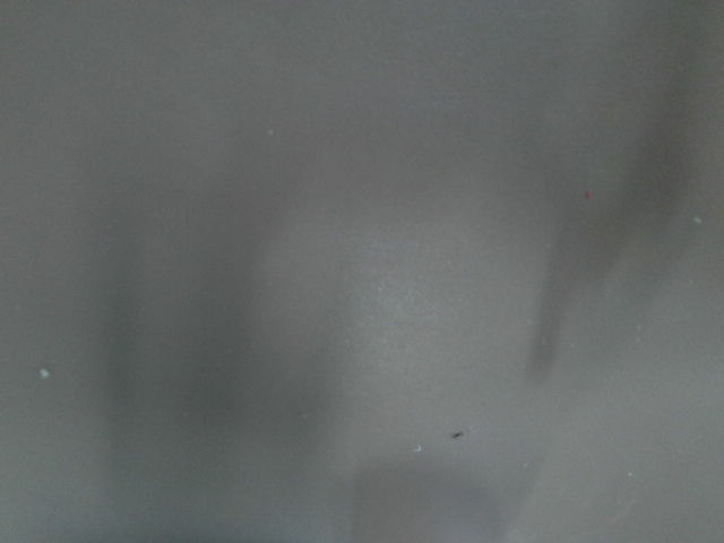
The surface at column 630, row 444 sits 19 cm from the camera.
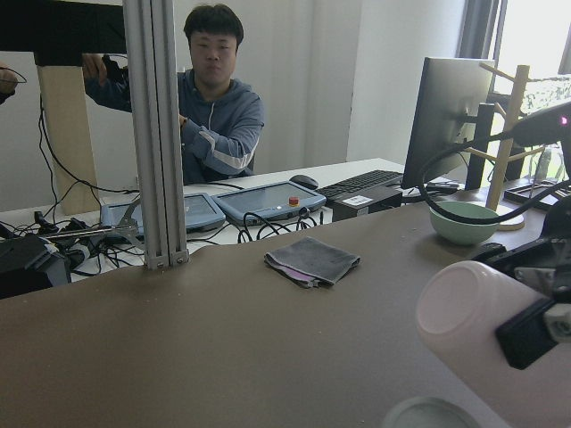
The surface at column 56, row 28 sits 100 cm from the camera.
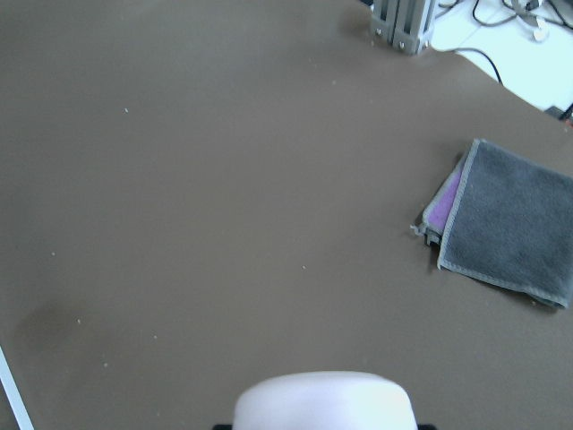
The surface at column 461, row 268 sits 35 cm from the camera.
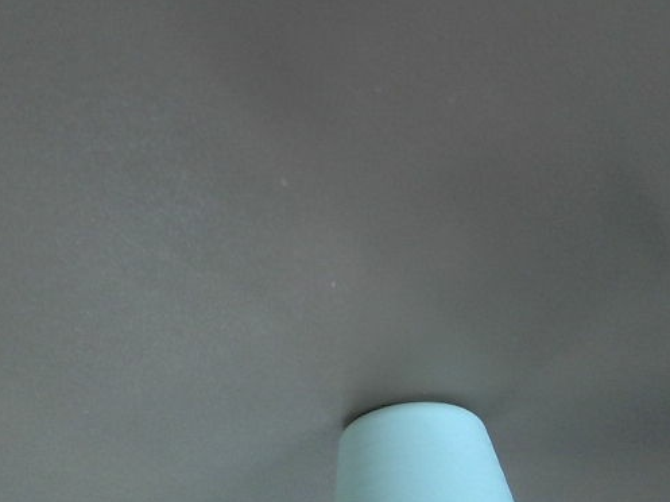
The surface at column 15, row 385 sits 21 cm from the camera.
